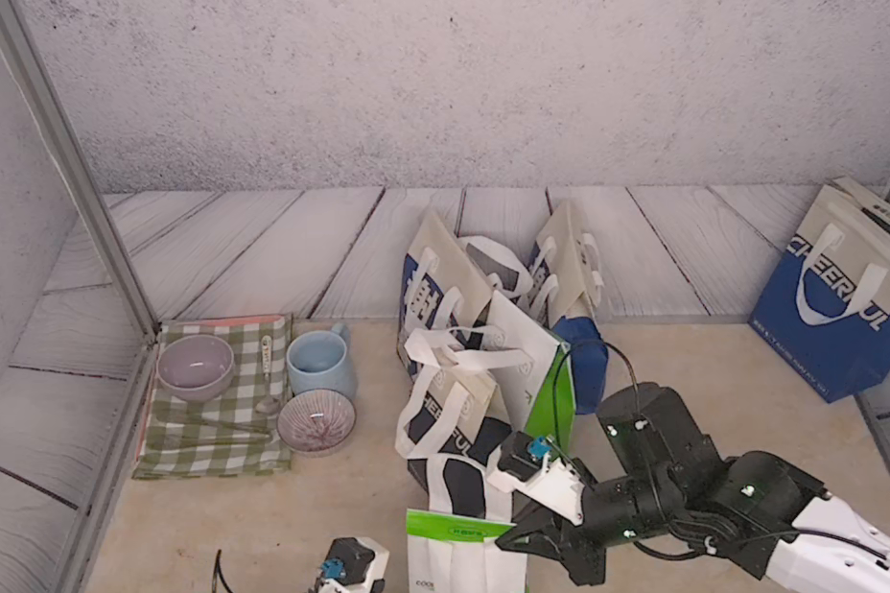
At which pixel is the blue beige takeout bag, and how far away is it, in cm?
(857, 272), 99.6 cm
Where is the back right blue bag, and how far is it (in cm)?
(569, 255), 98.1 cm
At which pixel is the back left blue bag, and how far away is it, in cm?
(440, 285), 102.3 cm
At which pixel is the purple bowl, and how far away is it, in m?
(196, 369), 1.130 m
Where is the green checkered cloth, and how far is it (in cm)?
(238, 430), 109.0 cm
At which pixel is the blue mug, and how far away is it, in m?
(317, 359), 1.124 m
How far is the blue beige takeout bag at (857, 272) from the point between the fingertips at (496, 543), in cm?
66.7
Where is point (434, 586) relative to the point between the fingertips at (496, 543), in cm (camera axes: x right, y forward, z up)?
-6.0, 0.8, -4.4
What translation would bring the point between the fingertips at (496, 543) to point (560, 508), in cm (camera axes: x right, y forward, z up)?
5.0, -8.0, 4.9
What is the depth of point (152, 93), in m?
0.967
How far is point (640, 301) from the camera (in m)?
1.244
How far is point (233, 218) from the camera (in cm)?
111.8
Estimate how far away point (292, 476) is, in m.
1.042
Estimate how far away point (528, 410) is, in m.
0.895
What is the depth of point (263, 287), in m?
1.214
